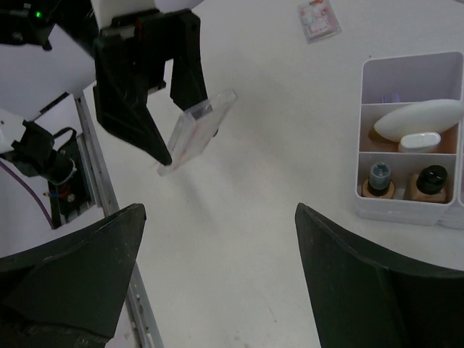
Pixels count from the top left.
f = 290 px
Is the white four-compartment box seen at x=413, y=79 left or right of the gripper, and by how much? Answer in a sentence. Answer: To be in line with the white four-compartment box, the fingertips should slide 21.3 cm to the right.
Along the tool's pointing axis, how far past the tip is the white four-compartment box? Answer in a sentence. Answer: The remaining forward travel before the fingers are even with the white four-compartment box is 21.1 cm.
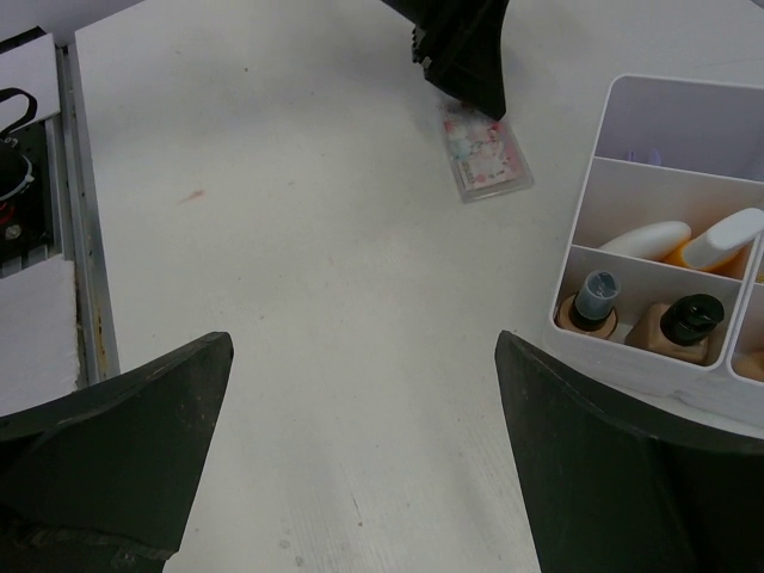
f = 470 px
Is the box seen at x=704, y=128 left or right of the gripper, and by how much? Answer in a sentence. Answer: To be in line with the box, the fingertips should slide 20.1 cm to the right.
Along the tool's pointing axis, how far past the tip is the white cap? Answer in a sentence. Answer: The remaining forward travel before the fingers are even with the white cap is 9.5 cm.
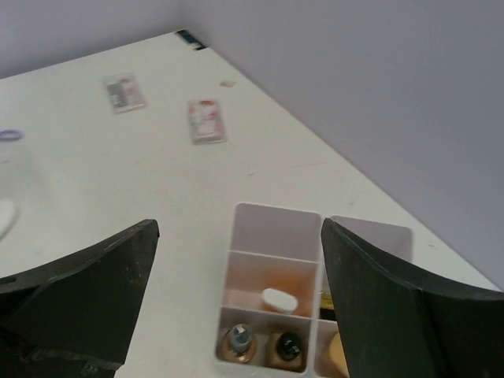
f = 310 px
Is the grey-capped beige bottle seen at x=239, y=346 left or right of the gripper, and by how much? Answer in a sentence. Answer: To be in line with the grey-capped beige bottle seen at x=239, y=346, the fingertips should slide 0.6 cm to the left.
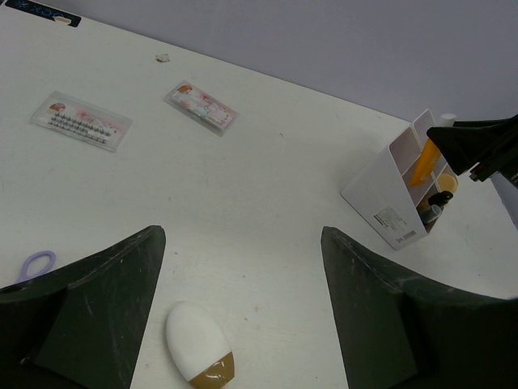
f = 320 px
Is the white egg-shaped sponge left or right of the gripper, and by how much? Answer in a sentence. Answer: To be in line with the white egg-shaped sponge, the fingertips should slide 5.5 cm to the left.
